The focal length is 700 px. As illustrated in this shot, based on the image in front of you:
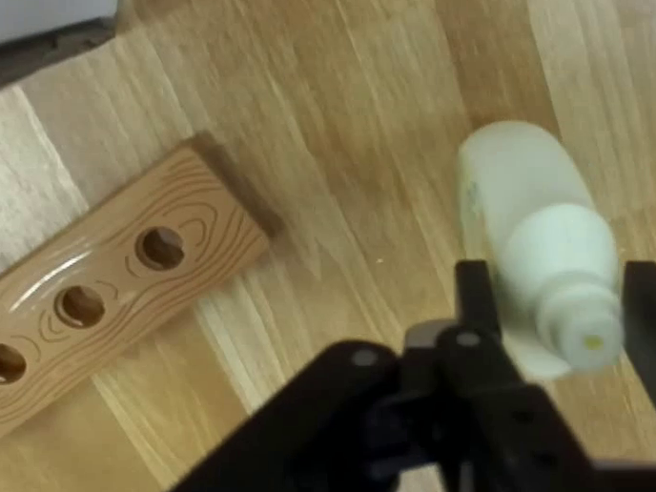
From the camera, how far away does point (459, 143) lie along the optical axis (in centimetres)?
21.1

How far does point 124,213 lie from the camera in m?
0.209

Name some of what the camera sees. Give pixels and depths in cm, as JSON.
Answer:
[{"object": "wood block", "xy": [119, 277], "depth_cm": 21.7}]

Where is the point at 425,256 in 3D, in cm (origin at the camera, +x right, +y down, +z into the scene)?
(3.2, 0.4, 22.4)

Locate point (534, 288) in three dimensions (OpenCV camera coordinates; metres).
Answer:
(0.044, 0.009, 0.147)

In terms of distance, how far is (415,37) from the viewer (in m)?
0.199

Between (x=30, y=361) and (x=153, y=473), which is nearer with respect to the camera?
(x=30, y=361)

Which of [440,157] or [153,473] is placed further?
[153,473]

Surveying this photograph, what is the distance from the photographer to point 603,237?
151mm

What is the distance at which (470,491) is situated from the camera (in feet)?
0.334

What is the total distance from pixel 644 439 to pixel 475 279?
0.152 m

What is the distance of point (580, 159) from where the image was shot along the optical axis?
0.702ft

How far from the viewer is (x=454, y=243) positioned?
22.3 cm

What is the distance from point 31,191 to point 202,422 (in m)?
0.091

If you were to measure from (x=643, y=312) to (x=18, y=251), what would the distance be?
17.5 centimetres

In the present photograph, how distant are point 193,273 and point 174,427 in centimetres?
6.0

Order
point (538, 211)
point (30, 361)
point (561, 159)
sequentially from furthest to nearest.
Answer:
point (30, 361)
point (561, 159)
point (538, 211)

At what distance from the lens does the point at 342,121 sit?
0.208 m
